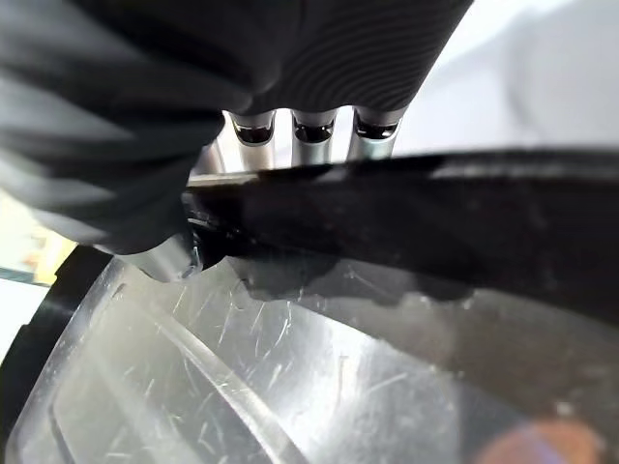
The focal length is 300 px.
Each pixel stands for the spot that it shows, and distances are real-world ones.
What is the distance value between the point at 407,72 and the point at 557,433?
96 mm

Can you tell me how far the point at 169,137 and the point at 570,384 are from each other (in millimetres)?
110

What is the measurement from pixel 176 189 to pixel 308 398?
8.0 cm

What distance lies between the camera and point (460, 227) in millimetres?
75

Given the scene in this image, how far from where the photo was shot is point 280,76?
0.222ft

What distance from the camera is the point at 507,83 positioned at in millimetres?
168

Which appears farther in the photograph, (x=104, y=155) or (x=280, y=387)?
(x=280, y=387)

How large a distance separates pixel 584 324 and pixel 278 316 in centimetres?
8.6

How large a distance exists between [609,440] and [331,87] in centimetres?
10.6

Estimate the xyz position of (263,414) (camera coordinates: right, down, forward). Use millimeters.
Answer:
(-11, 59, 107)

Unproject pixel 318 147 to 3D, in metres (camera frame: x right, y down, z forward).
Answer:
(0.009, -0.039, 0.120)

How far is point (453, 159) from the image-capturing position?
0.204ft

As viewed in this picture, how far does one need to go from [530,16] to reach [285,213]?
0.661ft

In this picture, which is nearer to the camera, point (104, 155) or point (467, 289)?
point (104, 155)

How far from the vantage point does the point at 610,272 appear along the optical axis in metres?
0.06

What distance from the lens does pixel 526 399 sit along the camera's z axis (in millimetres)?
80

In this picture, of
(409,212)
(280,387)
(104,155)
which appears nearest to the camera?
(104,155)

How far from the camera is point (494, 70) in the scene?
176 mm

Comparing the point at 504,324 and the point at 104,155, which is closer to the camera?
the point at 104,155

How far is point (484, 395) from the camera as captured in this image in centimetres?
8.5

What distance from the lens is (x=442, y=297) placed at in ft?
0.33

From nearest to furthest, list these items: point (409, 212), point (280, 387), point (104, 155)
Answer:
point (104, 155) → point (409, 212) → point (280, 387)

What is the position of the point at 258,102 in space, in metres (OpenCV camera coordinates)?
(-0.010, -0.038, 0.081)
